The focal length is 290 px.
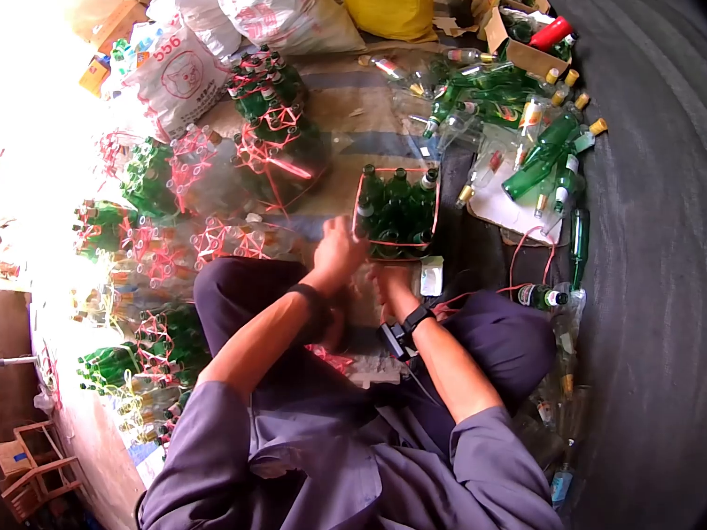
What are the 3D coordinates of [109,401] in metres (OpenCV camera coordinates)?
(-1.147, 0.655, 0.887)

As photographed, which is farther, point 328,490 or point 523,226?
point 523,226

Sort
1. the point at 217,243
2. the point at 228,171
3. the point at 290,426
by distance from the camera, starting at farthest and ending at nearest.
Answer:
the point at 228,171 > the point at 217,243 > the point at 290,426

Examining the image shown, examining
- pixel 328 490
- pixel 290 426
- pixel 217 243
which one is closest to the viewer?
pixel 328 490

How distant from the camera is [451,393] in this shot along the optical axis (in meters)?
0.34

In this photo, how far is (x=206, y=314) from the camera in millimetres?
407

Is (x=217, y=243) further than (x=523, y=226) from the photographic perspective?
No

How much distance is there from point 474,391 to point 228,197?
31.66 inches

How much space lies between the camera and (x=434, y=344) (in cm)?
39.6

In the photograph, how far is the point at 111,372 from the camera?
2.279ft

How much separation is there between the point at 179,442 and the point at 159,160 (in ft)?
3.06

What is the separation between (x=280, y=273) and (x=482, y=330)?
0.35m

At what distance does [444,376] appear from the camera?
358mm

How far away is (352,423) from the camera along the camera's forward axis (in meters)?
0.41

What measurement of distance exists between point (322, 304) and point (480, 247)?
56.8 centimetres

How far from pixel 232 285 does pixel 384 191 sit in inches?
16.92

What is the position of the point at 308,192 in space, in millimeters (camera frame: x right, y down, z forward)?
(-136, -219, 851)

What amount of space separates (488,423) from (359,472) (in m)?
0.16

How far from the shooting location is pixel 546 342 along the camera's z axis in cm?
33.1

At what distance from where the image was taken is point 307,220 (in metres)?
0.86

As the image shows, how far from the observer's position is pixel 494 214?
0.79 m

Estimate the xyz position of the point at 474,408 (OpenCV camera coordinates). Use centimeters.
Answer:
(15.3, 17.9, 31.0)
